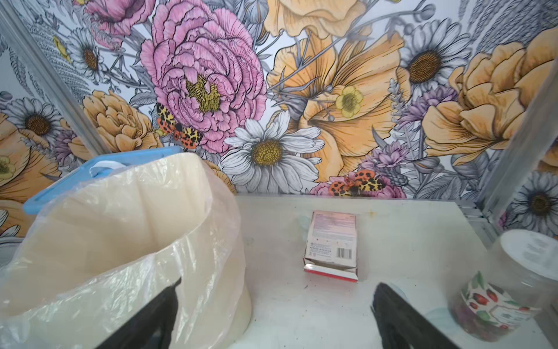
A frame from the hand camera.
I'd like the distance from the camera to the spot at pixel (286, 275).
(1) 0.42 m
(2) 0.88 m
1
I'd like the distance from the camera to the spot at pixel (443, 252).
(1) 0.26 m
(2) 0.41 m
2
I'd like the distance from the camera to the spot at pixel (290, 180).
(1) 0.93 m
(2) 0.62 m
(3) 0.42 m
2
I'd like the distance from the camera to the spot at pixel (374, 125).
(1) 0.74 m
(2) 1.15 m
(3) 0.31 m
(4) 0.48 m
4
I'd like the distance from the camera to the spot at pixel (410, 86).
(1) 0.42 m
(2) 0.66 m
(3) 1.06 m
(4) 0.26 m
1
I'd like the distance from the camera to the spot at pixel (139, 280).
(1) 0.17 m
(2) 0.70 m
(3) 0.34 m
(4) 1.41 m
1
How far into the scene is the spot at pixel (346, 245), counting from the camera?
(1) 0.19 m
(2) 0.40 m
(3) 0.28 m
2
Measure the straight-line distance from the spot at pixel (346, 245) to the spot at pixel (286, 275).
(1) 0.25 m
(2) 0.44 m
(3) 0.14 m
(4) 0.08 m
3
